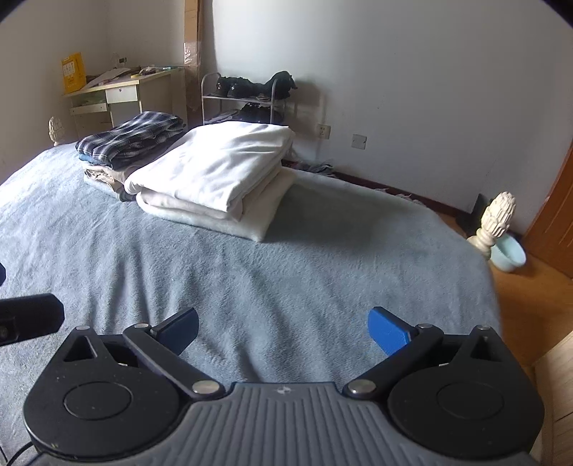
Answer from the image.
- lens-to-spot at <304, 125> distance: 1.53 meters
- depth reading for the spot at <109, 160>: 0.47 meters
- more distant of the spot at <356, 356> / the spot at <118, 231>: The spot at <118, 231>
- depth reading for the spot at <291, 90>: 1.39 meters
- camera-to-spot at <342, 372> distance: 0.33 meters
